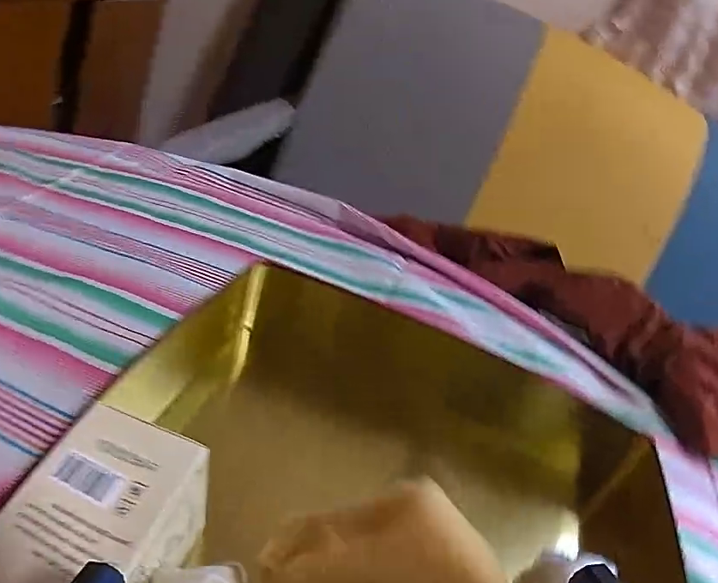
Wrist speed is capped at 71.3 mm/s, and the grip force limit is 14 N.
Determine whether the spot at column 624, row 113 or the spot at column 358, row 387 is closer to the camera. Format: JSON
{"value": "spot at column 358, row 387"}
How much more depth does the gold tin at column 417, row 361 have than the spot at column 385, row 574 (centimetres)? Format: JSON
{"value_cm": 17.5}
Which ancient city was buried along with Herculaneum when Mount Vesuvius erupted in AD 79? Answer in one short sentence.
The city of Pompeii was buried in that eruption.
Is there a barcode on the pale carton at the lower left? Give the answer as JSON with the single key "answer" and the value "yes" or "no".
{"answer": "yes"}
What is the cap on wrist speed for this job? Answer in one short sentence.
The wrist speed is capped at 71.3 mm/s.
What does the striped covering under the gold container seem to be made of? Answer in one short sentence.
It seems to be made of fabric.
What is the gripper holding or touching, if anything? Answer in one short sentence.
A tan object sits between the dark-tipped fingers, but it isn't clear whether they are touching it.
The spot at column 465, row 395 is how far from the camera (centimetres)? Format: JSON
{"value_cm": 31.7}
